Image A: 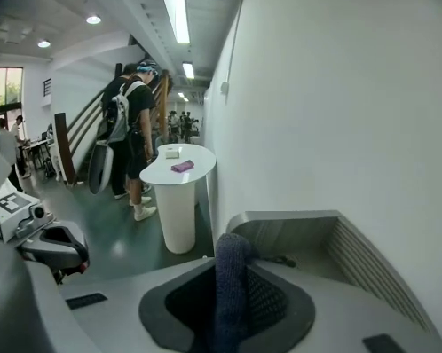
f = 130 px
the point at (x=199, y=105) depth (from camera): 4697mm
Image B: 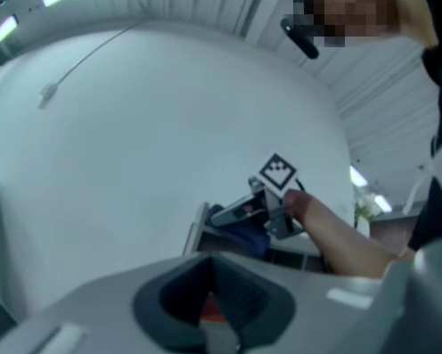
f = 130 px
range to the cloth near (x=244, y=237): 258mm
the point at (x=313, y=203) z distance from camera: 233mm
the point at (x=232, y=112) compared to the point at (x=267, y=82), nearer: the point at (x=232, y=112)
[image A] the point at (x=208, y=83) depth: 3788mm
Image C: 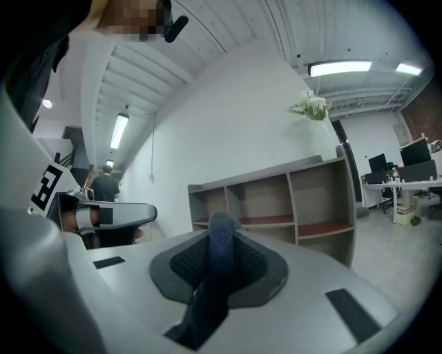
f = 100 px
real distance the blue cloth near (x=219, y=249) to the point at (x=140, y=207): 123mm
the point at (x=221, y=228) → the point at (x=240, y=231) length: 21mm
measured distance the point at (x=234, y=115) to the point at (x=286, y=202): 661mm
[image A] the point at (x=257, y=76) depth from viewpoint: 394mm
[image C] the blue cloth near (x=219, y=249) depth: 79mm
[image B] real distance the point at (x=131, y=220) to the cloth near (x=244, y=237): 331mm
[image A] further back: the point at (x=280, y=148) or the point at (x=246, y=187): the point at (x=246, y=187)
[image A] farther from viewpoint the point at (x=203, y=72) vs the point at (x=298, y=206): the point at (x=203, y=72)
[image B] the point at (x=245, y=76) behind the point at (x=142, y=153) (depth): 276mm
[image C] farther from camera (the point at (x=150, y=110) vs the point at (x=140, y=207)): the point at (x=150, y=110)
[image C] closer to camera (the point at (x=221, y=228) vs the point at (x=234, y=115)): the point at (x=221, y=228)
